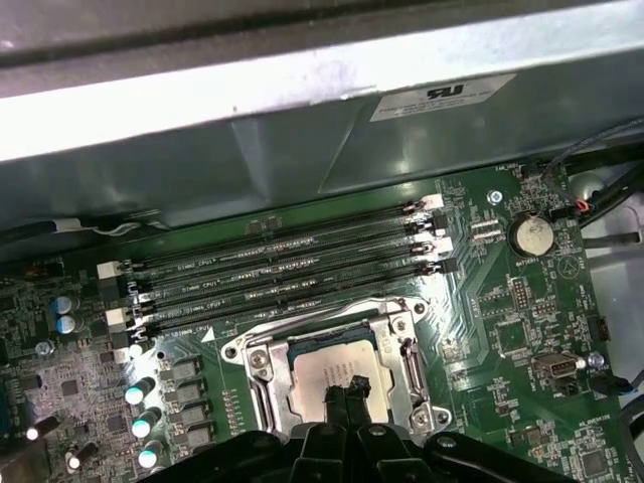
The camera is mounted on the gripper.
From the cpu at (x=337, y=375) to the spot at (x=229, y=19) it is 168 mm.
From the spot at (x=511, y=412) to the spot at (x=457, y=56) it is 207 mm.
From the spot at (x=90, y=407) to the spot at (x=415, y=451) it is 159 mm.
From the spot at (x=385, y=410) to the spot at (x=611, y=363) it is 140 mm.
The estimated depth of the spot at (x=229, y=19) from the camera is 45 mm.
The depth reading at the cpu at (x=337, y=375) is 188 mm.
